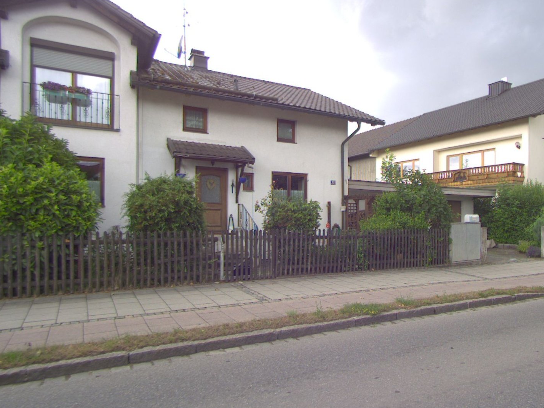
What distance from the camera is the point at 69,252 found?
21.8 feet

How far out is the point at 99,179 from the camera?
10.5 metres

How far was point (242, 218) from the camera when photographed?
1256cm

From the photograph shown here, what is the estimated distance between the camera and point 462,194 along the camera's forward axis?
19.4m

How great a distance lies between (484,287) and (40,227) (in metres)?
7.88

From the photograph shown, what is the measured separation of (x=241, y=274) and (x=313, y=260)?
1846 mm

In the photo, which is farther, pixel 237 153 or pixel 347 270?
pixel 237 153

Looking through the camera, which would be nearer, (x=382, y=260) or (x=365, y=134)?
(x=382, y=260)

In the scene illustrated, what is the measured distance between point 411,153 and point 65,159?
2417cm

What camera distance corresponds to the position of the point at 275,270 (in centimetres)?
884

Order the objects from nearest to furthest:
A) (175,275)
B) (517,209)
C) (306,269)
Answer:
(175,275), (306,269), (517,209)

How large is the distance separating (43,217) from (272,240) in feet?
13.7

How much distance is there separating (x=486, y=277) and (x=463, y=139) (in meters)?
17.6

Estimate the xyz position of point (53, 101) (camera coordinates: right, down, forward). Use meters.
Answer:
(-5.81, -2.62, 10.58)

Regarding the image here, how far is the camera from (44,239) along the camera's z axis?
6417mm

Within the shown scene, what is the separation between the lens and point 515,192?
1737cm

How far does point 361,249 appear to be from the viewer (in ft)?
30.7

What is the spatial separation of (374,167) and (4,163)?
1091 inches

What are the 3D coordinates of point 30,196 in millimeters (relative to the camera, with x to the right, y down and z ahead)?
(-3876, -116, 6375)

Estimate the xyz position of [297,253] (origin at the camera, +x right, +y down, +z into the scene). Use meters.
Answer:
(0.58, 1.09, 8.52)

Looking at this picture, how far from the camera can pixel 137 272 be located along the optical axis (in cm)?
718

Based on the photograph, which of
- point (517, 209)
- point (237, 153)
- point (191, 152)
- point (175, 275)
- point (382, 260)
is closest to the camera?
point (175, 275)

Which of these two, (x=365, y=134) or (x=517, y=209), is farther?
(x=365, y=134)
